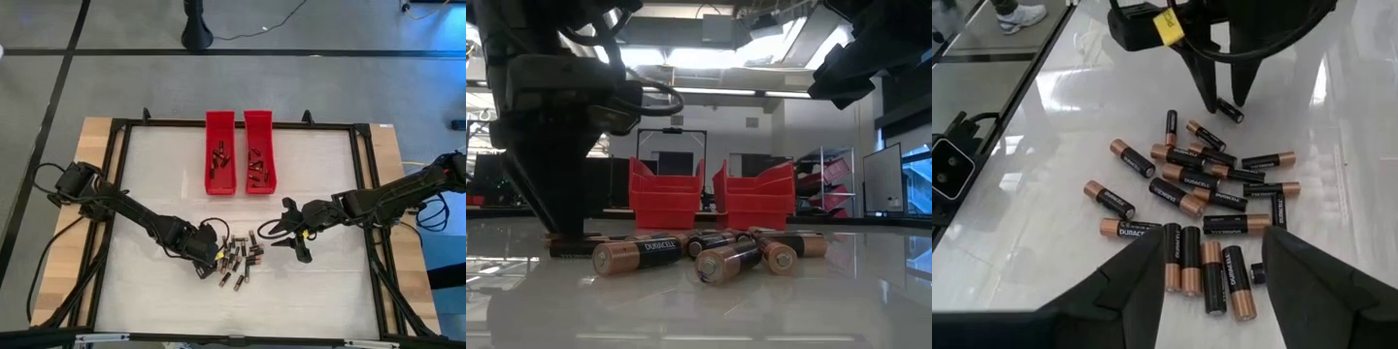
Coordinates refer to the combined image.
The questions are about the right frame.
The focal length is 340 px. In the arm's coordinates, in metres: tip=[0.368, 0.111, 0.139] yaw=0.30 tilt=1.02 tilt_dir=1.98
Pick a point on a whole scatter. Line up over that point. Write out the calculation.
Whole scatter: pixel (1200, 205)
Where the gripper would land: (1235, 343)
Offset right in the picture ≈ -0.018 m
Offset up in the picture ≈ 0.095 m
Picture right, in the arm's axes = (cos(yaw), sin(yaw)) = (cos(0.30), sin(0.30)) = (0.955, 0.296)
Picture up, in the arm's axes = (-sin(yaw), cos(yaw)) = (-0.296, 0.955)
Move = offset right * picture right + offset up * picture up = -0.018 * (0.955, 0.296) + 0.095 * (-0.296, 0.955) = (-0.045, 0.085) m
Target = tip + move = (0.368, 0.111) + (-0.045, 0.085) = (0.323, 0.196) m
Distance to move = sqrt((-0.045)^2 + 0.085^2) = 0.096 m
Lined up already (within 0.02 m)? 0.096 >= 0.02, so no
